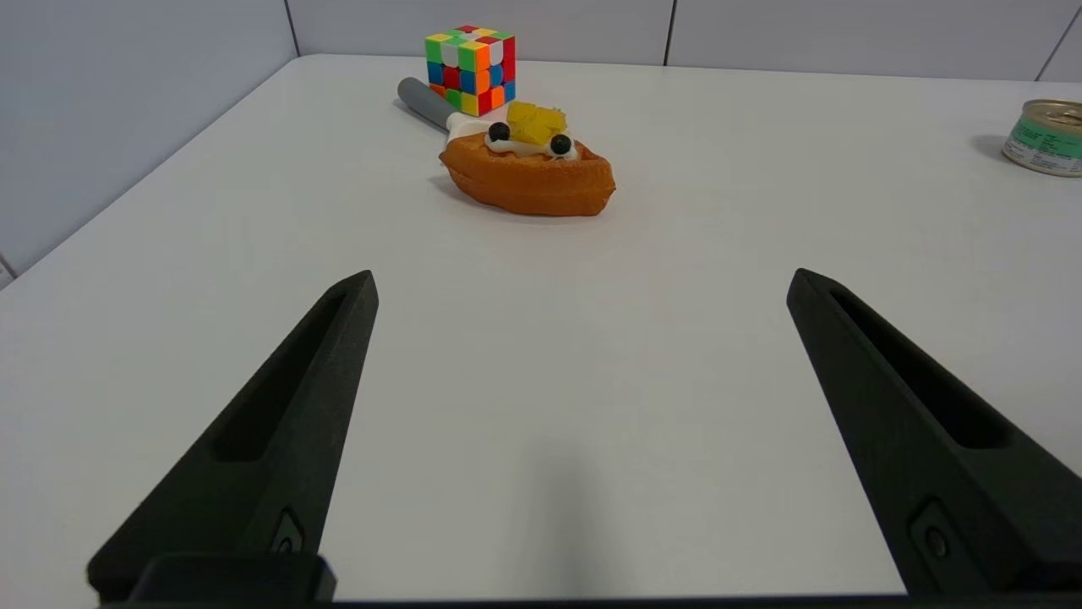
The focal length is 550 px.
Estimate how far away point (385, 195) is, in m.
0.367
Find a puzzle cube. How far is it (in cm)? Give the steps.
Position in the image: (467, 52)
Endpoints: (428, 70), (515, 70)
Span in the image = 515 − 428 = 87 px
Actual span ≈ 7.5 cm
Depth = focal length × actual span ÷ span in the image = 550 × 7.5 ÷ 87 = 47.4 cm
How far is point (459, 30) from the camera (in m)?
0.477
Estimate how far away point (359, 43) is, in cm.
59.2
